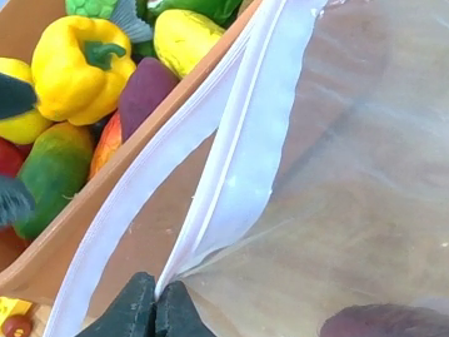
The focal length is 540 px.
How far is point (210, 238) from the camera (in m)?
0.123
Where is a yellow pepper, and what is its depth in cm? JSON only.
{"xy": [84, 65], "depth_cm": 39.4}
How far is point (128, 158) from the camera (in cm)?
31.2
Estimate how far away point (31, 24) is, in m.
0.506
